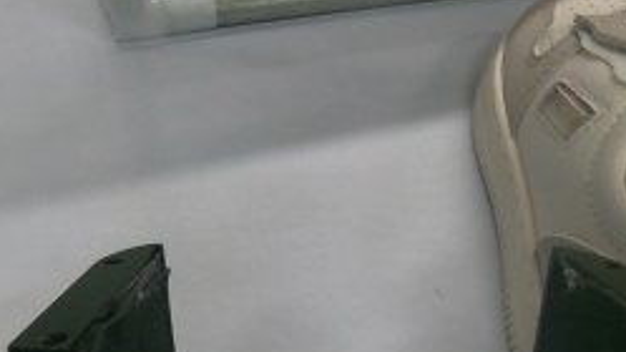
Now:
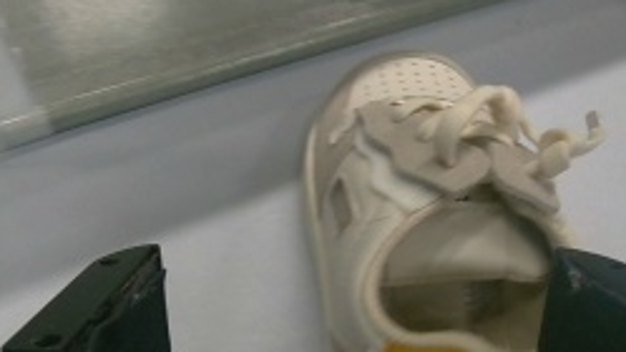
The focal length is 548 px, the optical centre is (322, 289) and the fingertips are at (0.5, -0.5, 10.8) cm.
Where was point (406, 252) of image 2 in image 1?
out of view
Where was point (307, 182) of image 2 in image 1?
[492, 103]
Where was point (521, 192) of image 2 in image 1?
out of view
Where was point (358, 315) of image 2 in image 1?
[618, 206]
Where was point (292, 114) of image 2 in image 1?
[459, 46]
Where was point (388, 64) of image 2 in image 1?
out of view
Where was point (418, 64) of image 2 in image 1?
out of view
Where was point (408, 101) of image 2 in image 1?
out of view
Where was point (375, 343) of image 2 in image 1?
out of view
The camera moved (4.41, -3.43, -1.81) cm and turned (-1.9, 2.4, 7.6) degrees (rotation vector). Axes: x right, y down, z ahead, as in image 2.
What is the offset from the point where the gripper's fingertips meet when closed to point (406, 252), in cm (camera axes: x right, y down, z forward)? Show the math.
Same point in image 1: out of view, so can't triangulate
Depth by eye ≈ 14.9 cm
Right of the camera = (x - centre x) * depth / focal length = (406 - 322) * 14.9 / 548 = 2.3 cm
Down from the camera = (y - centre y) * depth / focal length = (252 - 289) * 14.9 / 548 = -1.0 cm
Offset = (right, down, depth) - fingertips = (2.3, -1.0, 14.9) - (0.5, -0.5, 10.8) = (1.8, -0.5, 4.1) cm
Between the fingers? no
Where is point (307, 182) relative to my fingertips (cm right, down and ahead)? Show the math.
Same point in image 1: (492, 103)
Lens distortion: small
With the camera's turn undone = (492, 103) rotated by (1.9, -2.4, -7.6) degrees = (442, 65)
Shift in x = 442 - 307 = 135 px
Pixels from centre = 442 - 322 = 120 px
Depth = (focal length * move right - pixels from centre * move ahead) / shift = (548 * 4.41 - 120 * (-1.81)) / 135 = (2416.68 - (-217.2)) / 135 = 2633.88 / 135 = 19.5 cm
Right of the camera = (x - centre x) * depth / focal length = (307 - 322) * 19.5 / 548 = -0.5 cm
Down from the camera = (y - centre y) * depth / focal length = (182 - 289) * 19.5 / 548 = -3.8 cm
Offset = (right, down, depth) - fingertips = (-0.5, -3.8, 19.5) - (0.5, -0.5, 10.8) = (-1.0, -3.3, 8.7) cm
Between the fingers? no
